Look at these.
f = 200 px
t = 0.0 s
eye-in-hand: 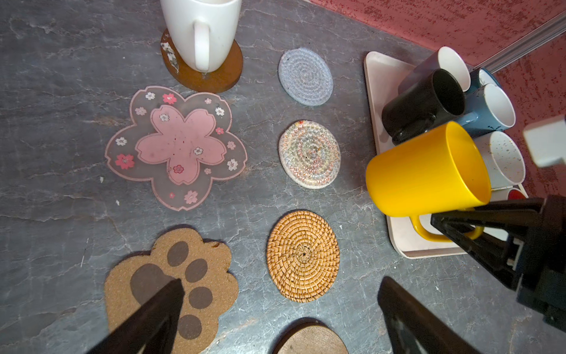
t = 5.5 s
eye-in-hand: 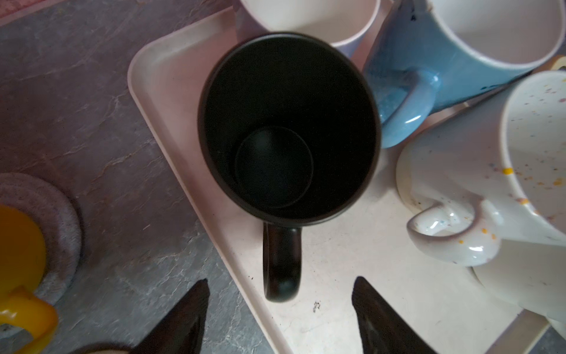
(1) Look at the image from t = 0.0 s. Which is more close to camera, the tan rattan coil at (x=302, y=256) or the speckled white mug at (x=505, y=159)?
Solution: tan rattan coil
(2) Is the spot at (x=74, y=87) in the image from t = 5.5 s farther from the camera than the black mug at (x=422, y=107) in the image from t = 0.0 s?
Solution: No
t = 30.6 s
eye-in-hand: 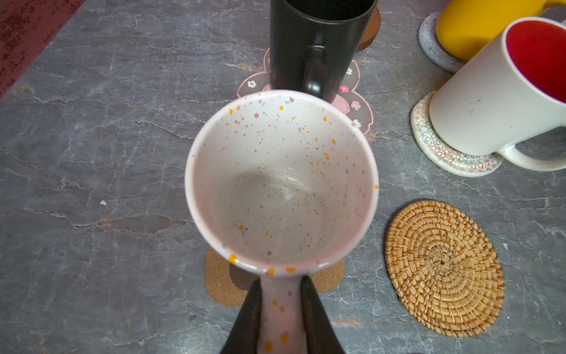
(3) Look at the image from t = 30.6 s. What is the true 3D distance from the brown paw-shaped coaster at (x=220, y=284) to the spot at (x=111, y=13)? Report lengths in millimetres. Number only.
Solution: 343
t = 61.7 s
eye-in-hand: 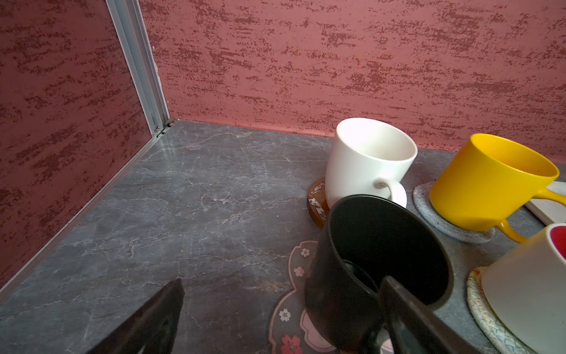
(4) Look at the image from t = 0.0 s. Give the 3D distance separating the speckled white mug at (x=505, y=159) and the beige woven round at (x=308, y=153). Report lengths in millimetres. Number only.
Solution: 371
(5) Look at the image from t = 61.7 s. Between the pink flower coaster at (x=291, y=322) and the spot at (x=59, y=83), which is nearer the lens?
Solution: pink flower coaster at (x=291, y=322)
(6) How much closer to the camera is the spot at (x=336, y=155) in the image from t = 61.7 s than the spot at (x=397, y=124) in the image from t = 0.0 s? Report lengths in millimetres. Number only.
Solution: 153
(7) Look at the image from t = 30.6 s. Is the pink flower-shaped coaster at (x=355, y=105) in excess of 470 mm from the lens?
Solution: No
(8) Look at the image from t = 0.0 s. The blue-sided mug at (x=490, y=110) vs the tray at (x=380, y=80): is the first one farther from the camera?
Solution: No
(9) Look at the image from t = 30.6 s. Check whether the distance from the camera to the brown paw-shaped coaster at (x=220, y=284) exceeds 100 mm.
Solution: Yes
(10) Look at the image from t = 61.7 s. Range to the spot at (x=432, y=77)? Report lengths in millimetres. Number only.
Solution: 376
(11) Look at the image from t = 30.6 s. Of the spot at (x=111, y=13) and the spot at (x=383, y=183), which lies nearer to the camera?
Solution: spot at (x=383, y=183)
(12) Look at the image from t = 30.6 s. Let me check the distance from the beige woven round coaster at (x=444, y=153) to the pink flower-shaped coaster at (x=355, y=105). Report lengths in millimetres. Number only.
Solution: 106
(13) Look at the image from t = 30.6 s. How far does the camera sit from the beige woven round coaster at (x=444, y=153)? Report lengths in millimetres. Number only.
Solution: 215
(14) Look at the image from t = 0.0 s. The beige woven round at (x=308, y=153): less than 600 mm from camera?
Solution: Yes
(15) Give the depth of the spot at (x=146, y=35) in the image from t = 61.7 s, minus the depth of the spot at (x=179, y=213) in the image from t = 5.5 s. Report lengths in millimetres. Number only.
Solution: 196
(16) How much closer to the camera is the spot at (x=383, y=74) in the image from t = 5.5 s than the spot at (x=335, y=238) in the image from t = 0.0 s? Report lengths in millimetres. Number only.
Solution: 155
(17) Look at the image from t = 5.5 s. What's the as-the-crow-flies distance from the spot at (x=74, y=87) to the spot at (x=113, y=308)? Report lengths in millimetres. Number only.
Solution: 177
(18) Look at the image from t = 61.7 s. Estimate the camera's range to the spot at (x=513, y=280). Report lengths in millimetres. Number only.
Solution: 181
